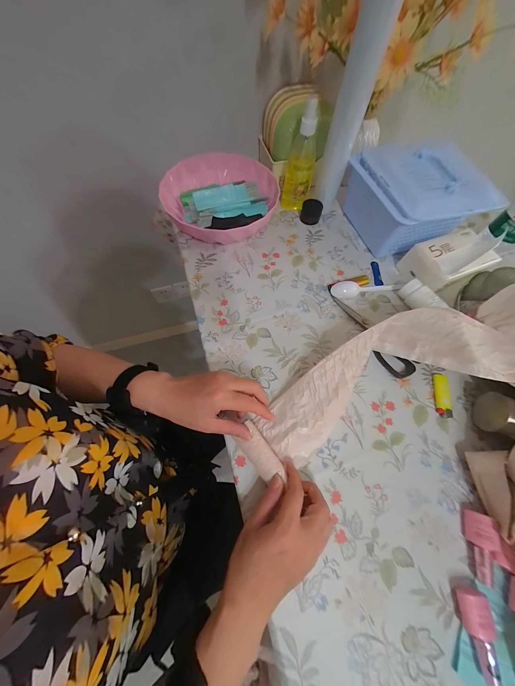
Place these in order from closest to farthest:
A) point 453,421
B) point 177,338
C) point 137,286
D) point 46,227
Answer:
1. point 453,421
2. point 46,227
3. point 137,286
4. point 177,338

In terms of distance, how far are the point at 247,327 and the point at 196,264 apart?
17.5 centimetres

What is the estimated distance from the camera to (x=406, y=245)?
459 millimetres

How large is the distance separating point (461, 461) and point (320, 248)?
432 millimetres

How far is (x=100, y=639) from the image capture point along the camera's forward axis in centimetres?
18.8

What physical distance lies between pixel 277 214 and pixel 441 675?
2.344 feet

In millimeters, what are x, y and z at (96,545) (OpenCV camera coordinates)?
(-155, 196, 219)

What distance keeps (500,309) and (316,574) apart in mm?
499

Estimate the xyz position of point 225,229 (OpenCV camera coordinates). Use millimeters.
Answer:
(-58, -208, 415)

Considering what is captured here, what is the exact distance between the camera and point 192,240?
1.569 feet

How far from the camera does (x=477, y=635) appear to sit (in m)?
0.24

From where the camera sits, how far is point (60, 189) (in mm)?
512

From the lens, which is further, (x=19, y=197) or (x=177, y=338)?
(x=177, y=338)

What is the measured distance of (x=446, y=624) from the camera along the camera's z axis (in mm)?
255

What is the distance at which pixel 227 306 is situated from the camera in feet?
1.37

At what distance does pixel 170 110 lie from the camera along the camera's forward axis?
1.178 feet

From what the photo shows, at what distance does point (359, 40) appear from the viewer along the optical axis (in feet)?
0.97

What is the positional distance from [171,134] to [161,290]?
0.53 m

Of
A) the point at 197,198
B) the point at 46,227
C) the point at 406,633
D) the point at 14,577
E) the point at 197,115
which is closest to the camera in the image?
the point at 14,577

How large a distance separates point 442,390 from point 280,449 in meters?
0.27

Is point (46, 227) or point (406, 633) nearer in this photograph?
point (406, 633)

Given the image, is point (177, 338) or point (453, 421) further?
point (177, 338)

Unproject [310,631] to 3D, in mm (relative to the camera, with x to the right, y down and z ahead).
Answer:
(59, 318, 250)
